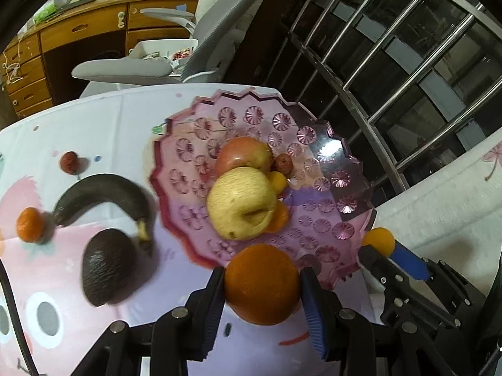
For the quickest grab of the black banana at (x=96, y=189), should the gripper parked at the right or left edge of the picture be used? Answer: left
Someone meant to say 'the right one' of the black banana at (x=96, y=189) and the yellow pear at (x=241, y=198), as the camera sees them, but said 'the left one' by mistake. Which did they intend, the black banana at (x=96, y=189) or the yellow pear at (x=241, y=198)? Answer: the yellow pear
